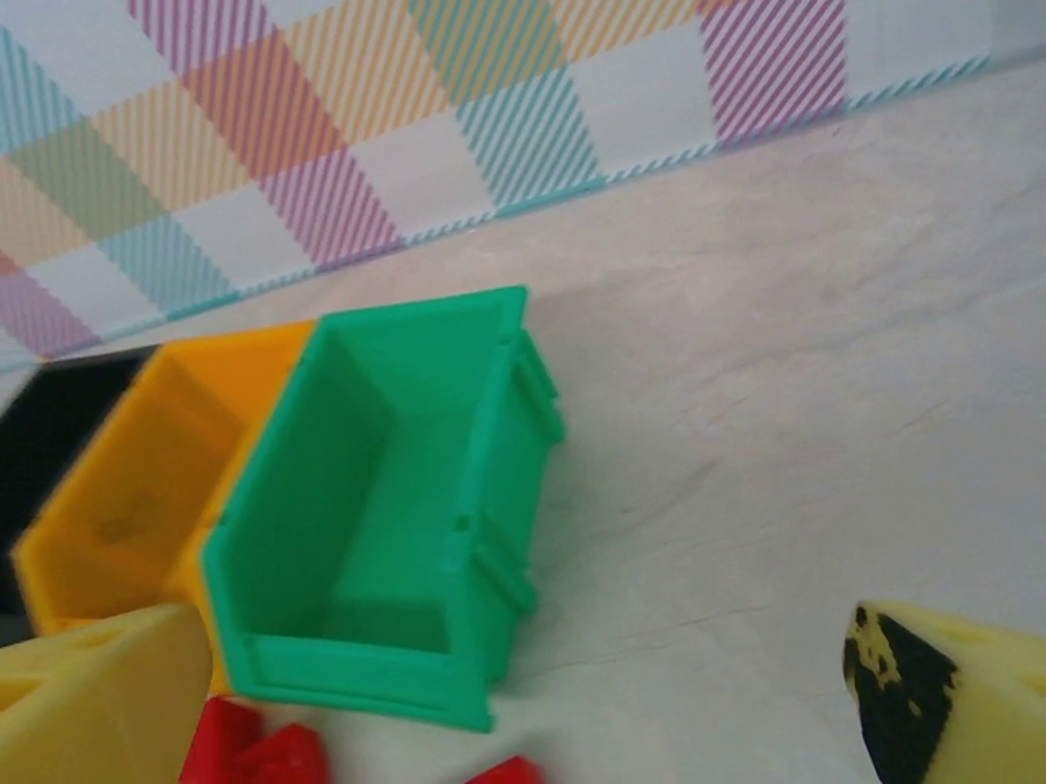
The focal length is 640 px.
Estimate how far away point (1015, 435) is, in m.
0.254
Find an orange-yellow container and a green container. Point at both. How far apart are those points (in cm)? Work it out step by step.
Orange-yellow container: at (110, 547), depth: about 34.9 cm
Green container: at (365, 556), depth: about 33.5 cm
Difference in the image plane: about 14.4 cm
Depth difference = 34.9 - 33.5 = 1.4 cm
Total distance = sqrt(difference in the image plane^2 + depth difference^2) = sqrt(14.4^2 + 1.4^2) = 14.5 cm
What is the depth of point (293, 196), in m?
0.518
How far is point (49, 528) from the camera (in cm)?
32.2
